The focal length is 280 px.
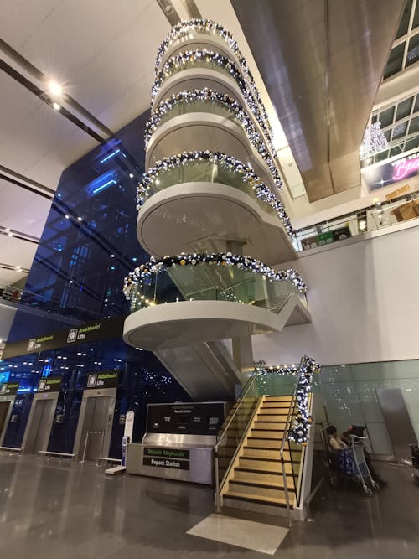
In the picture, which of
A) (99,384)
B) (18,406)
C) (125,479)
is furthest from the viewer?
(18,406)

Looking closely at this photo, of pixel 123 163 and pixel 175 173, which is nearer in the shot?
pixel 175 173

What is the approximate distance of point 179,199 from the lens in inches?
253

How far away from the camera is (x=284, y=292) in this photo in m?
6.89

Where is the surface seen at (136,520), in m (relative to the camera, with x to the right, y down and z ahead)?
(-1.02, 3.36, 3.91)

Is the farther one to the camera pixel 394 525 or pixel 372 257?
pixel 372 257

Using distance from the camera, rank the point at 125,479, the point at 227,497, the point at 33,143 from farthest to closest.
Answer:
the point at 33,143 → the point at 125,479 → the point at 227,497

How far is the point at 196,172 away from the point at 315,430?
603cm

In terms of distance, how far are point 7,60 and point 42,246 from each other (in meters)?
7.47

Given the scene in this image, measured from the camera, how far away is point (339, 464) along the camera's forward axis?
17.7ft

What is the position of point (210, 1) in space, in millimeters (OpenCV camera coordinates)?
(43, -9586, 9695)

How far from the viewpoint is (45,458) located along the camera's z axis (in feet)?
30.7

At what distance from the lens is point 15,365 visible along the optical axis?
12695 millimetres

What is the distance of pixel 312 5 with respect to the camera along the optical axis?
669 centimetres

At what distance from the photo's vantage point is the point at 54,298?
12.1 metres

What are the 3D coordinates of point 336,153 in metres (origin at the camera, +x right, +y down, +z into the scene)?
(5.27, -5.22, 11.69)

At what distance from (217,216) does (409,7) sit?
1091cm

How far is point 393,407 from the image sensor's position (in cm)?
759

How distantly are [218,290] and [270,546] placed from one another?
136 inches

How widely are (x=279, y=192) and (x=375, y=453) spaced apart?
393 inches

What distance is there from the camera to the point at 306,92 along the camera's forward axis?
29.4 ft

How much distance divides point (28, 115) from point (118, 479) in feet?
47.5

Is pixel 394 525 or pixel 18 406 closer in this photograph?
pixel 394 525
